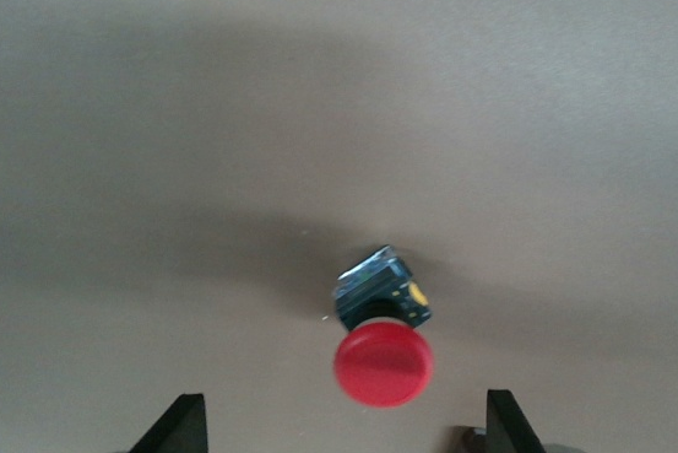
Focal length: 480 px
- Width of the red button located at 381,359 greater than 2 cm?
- Yes.
